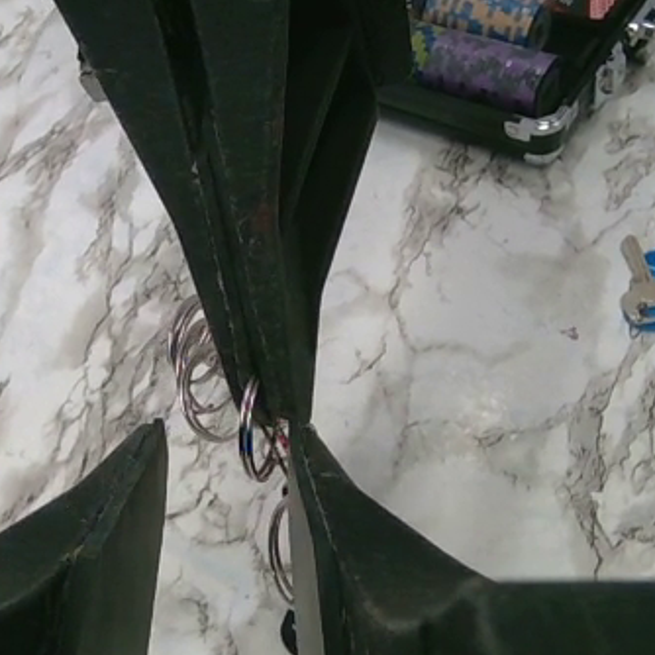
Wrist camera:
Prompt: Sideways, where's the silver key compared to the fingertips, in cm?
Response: right 19.3 centimetres

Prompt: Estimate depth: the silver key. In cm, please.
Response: 36.5 centimetres

